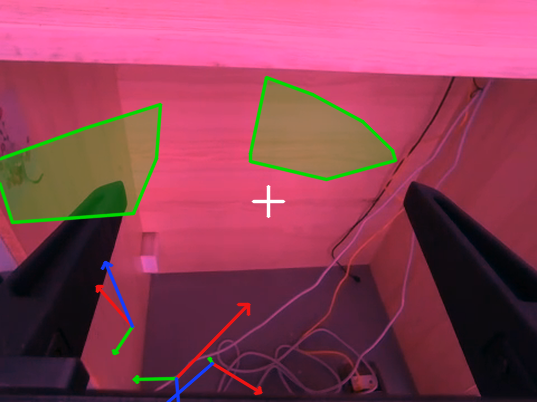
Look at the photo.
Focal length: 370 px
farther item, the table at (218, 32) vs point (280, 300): point (280, 300)
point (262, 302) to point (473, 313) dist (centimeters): 102.7
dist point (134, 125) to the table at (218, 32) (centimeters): 57.3
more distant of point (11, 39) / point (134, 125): point (134, 125)
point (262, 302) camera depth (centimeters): 108.6
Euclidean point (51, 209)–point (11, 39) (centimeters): 21.9
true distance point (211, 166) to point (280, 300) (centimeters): 49.5
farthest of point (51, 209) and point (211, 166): point (211, 166)
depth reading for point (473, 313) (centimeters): 9.9
